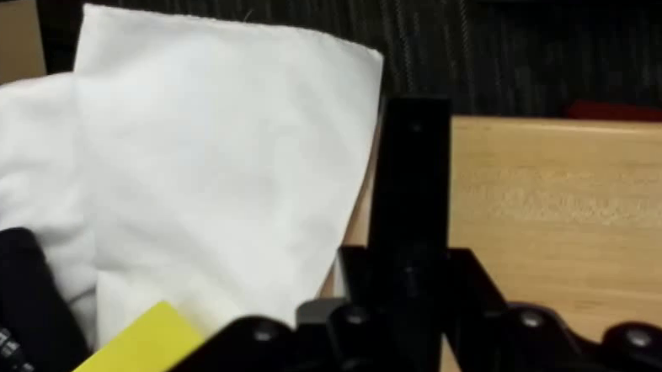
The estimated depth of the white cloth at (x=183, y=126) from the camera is 35 centimeters.
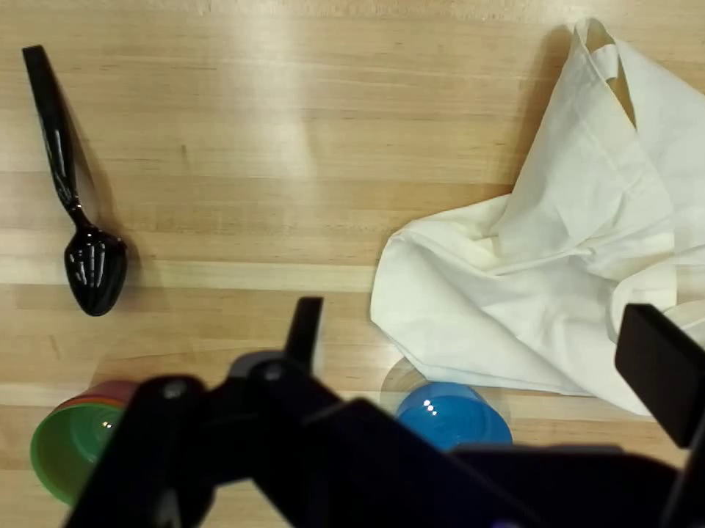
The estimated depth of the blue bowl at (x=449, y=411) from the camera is 51 centimeters.
